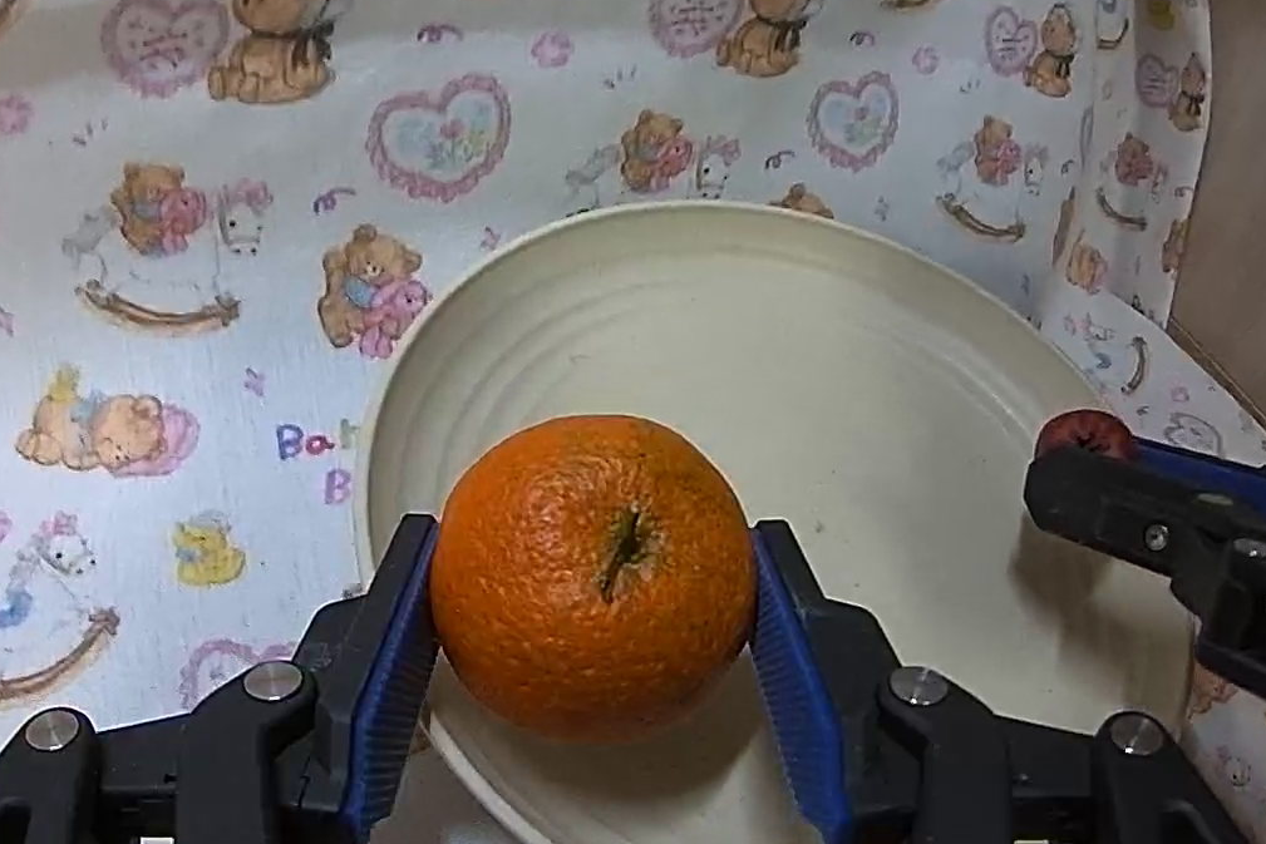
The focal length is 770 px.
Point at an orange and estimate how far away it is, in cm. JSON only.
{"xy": [589, 576], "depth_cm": 9.3}
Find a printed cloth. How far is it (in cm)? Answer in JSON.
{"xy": [216, 65], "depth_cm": 14.8}
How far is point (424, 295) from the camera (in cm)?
19.9
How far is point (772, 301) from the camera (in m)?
0.215
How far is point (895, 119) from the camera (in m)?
0.233
